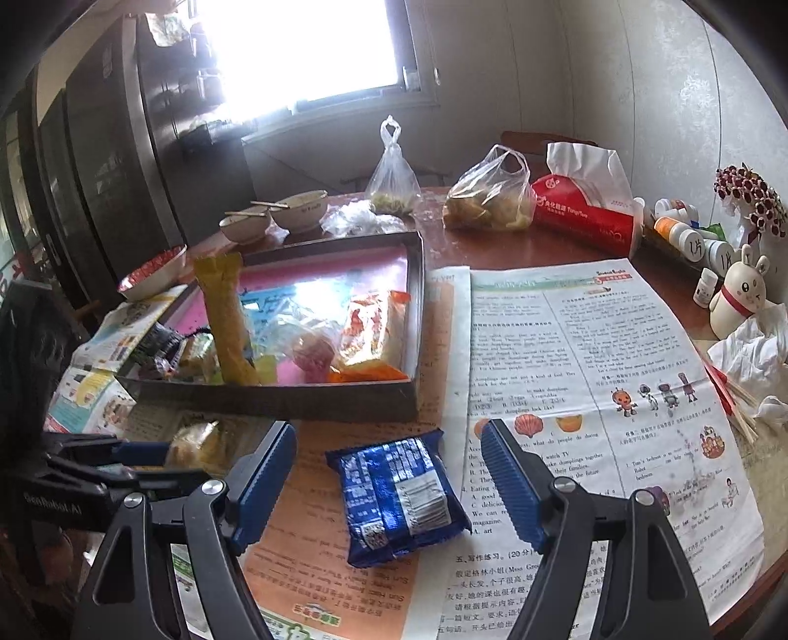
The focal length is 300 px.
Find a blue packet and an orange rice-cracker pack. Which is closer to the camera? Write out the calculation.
Blue packet: pixel (400, 500), depth ≈ 13.3 cm
Orange rice-cracker pack: pixel (373, 334), depth ≈ 20.7 cm
Comparison: 13.3 < 20.7
Answer: blue packet
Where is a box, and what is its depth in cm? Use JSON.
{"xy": [351, 400], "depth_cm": 18.2}
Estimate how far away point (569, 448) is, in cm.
15.9
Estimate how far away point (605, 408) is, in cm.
17.2
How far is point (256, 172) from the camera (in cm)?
119.2
